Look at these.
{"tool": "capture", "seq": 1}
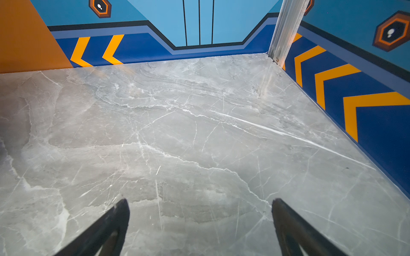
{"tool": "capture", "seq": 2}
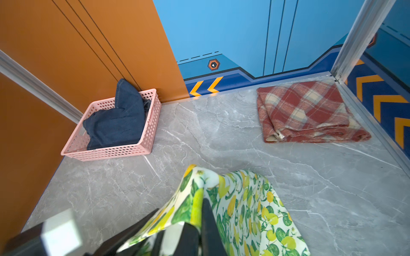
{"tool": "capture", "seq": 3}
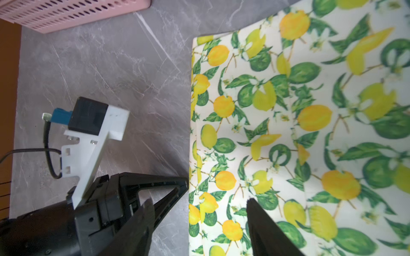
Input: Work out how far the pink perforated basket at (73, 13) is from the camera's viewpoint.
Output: The camera is 25.0cm from the pink perforated basket at (73, 13).
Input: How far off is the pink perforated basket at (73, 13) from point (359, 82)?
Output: Looks like 40.3cm.
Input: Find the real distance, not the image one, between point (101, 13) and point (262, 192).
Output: Estimated: 34.9cm.
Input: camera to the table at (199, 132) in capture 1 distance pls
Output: Roughly 22.6cm from the viewpoint.
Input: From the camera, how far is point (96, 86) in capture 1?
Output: 31.2cm or so.
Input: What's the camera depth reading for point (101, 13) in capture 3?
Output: Point (101, 13) in capture 3 sits about 24.5cm away.
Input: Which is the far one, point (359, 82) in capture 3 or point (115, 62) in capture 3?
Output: Point (115, 62) in capture 3, it's more distant.
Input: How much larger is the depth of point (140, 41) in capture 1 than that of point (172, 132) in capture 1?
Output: Looks like 15.6cm.
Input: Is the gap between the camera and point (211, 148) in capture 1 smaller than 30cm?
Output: yes
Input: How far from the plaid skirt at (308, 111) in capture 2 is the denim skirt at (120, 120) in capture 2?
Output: It comes to 67.3cm.
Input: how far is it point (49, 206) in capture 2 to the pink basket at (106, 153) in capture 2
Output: Best guess: 26.6cm.
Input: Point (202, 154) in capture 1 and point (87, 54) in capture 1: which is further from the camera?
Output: The farther one is point (87, 54) in capture 1.
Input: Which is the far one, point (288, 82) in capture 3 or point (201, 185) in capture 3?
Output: Point (201, 185) in capture 3 is further.
